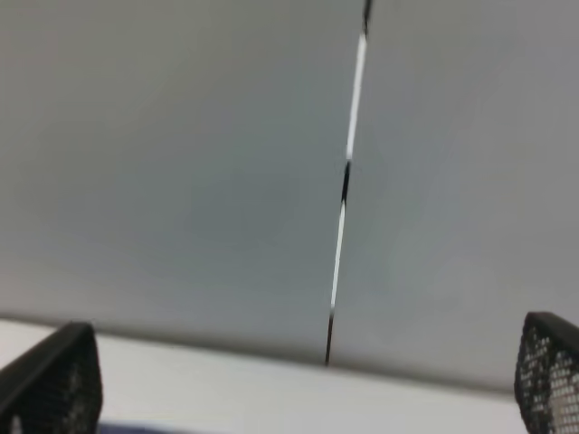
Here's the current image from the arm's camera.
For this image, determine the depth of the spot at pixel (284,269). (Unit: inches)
18.0 in from the camera.
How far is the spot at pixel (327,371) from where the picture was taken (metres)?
0.483 m.
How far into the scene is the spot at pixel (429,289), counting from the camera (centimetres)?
Depth: 45.4 cm.
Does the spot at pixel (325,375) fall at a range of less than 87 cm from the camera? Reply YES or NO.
YES
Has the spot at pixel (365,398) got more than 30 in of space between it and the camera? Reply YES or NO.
NO
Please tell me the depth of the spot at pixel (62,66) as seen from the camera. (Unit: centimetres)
Its depth is about 38.3 cm.
